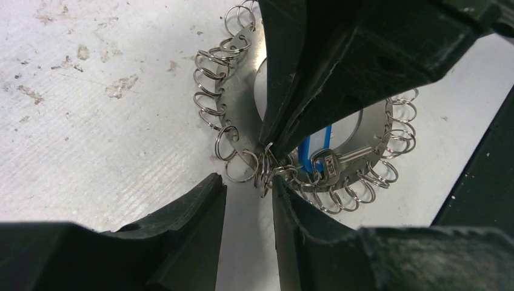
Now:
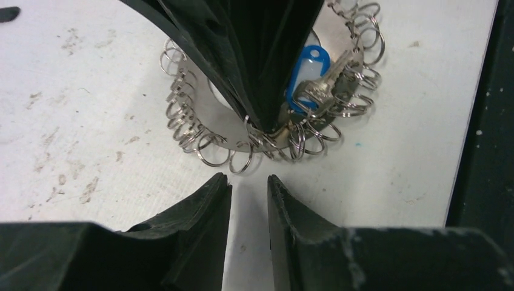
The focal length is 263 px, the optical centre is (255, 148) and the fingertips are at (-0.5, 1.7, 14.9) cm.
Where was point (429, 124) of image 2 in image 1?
[432, 178]
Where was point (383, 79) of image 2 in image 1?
[417, 138]
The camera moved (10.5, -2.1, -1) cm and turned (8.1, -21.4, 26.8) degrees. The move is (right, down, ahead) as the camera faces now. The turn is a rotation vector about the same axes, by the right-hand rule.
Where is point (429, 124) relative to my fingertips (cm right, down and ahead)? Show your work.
Same point in image 1: (432, 178)
Lens distortion: small
Corrected for the turn = (432, 178) rotated by (-8.1, 21.4, -26.8) degrees = (634, 85)
Parallax in x = 634 - 429 = 205 px
Pixels from centre = 634 - 255 = 379 px
Depth = (focal length * move right - pixels from centre * move ahead) / parallax = (263 * 10.5 - 379 * (-1)) / 205 = (2761.5 - (-379)) / 205 = 3140.5 / 205 = 15.3 cm
Right of the camera = (x - centre x) * depth / focal length = (429 - 255) * 15.3 / 263 = 10.1 cm
Down from the camera = (y - centre y) * depth / focal length = (124 - 148) * 15.3 / 263 = -1.4 cm
From the fingertips = (right, down, depth) - fingertips = (10.1, -1.4, 15.3) - (-0.5, 1.7, 14.9) = (10.6, -3.1, 0.4) cm
Between the fingers? no
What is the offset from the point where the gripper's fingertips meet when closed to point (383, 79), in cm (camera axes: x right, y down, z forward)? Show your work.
Same point in image 1: (417, 138)
Lens distortion: small
Corrected for the turn = (417, 138) rotated by (-8.1, 21.4, -26.8) degrees = (568, 51)
Parallax in x = 568 - 383 = 185 px
Pixels from centre = 568 - 255 = 313 px
Depth = (focal length * move right - pixels from centre * move ahead) / parallax = (263 * 10.5 - 313 * (-1)) / 185 = (2761.5 - (-313)) / 185 = 3074.5 / 185 = 16.6 cm
Right of the camera = (x - centre x) * depth / focal length = (383 - 255) * 16.6 / 263 = 8.1 cm
Down from the camera = (y - centre y) * depth / focal length = (79 - 148) * 16.6 / 263 = -4.4 cm
From the fingertips = (right, down, depth) - fingertips = (8.1, -4.4, 16.6) - (-0.5, 1.7, 14.9) = (8.6, -6.1, 1.7) cm
Between the fingers? no
